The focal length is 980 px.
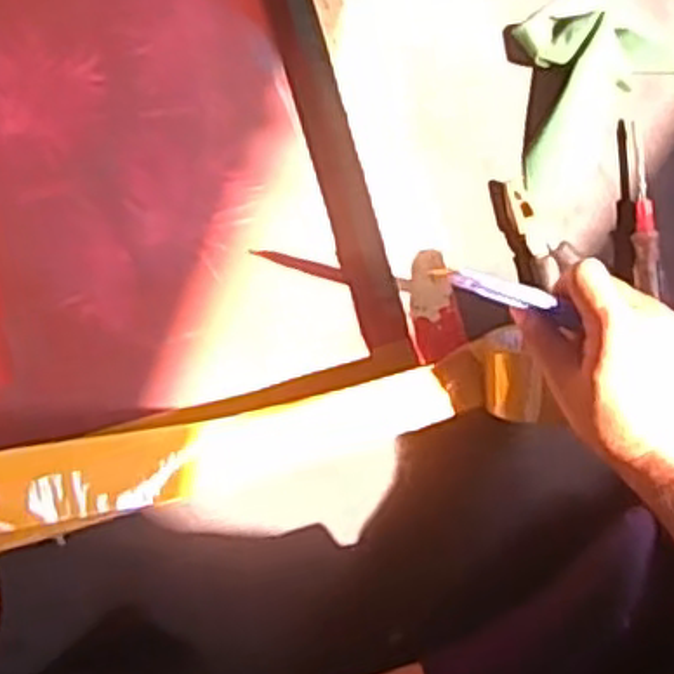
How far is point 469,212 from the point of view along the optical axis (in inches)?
26.94

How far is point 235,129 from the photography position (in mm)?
704

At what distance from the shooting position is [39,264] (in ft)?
2.251

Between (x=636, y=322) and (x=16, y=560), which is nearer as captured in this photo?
(x=636, y=322)

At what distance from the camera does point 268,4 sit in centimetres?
71.0

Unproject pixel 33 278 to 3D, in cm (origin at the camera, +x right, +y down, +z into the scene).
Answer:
(-19.9, -3.7, 68.4)

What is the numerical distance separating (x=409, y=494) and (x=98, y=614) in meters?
0.217

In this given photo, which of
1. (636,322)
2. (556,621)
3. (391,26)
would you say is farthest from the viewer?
(391,26)

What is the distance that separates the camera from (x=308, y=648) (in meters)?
0.656

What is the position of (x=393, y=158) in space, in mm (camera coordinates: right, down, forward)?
(40, -120, 671)

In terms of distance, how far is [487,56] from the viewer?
70.0 centimetres

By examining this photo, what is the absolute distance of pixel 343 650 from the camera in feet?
2.158

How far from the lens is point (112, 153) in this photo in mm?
700

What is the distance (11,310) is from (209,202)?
0.490ft

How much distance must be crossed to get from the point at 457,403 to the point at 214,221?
8.39 inches

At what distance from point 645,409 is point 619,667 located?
17.1 cm

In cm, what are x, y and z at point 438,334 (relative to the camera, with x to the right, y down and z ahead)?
(6.9, -0.1, 65.0)

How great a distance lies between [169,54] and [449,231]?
0.231 metres

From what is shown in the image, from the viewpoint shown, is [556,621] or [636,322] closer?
[636,322]

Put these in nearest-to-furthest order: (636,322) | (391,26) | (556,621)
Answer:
1. (636,322)
2. (556,621)
3. (391,26)

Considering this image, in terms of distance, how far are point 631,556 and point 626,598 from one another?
0.088 feet

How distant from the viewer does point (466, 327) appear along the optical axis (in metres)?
0.652

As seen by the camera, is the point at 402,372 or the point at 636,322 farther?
the point at 402,372
